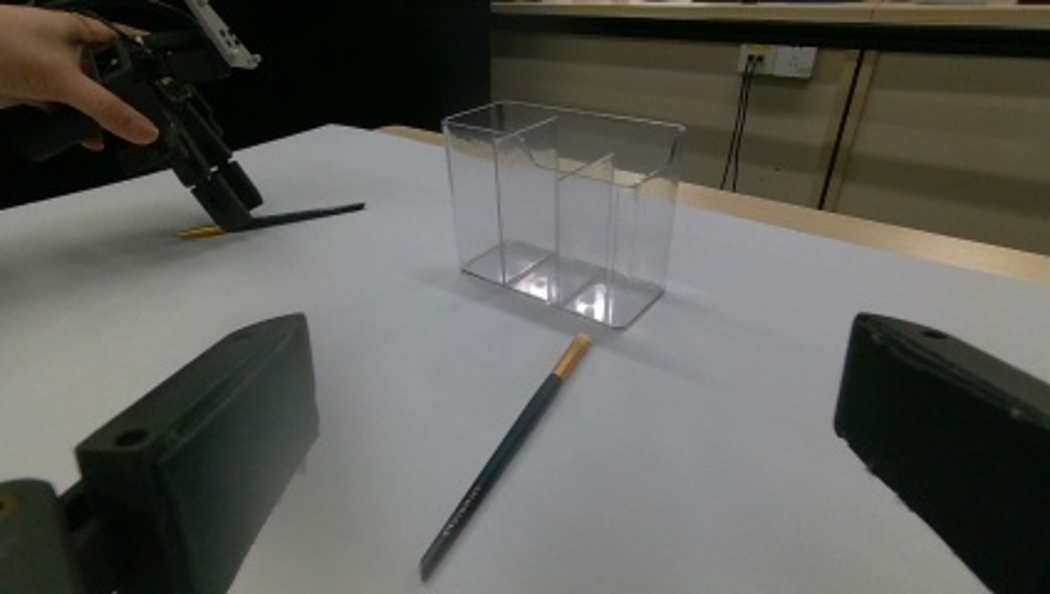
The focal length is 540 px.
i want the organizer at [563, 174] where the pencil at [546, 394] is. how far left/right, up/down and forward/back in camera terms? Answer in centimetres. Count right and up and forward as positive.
-1.0, -10.8, -2.2

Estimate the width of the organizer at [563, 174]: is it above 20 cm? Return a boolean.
False

